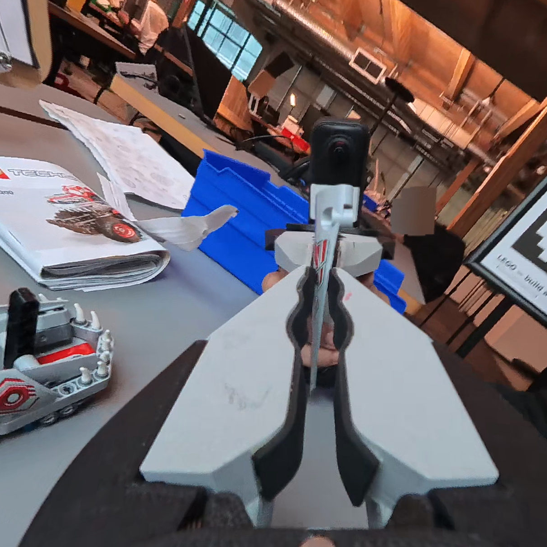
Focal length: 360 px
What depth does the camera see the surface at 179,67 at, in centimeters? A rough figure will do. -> 296 centimeters.
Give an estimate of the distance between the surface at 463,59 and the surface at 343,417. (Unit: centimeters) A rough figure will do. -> 595 centimeters.
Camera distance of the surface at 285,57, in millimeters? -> 3384 millimeters.
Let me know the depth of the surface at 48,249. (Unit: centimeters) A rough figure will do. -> 27 centimeters.
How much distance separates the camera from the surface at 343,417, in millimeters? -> 72 millimeters.
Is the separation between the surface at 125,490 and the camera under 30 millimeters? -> No.
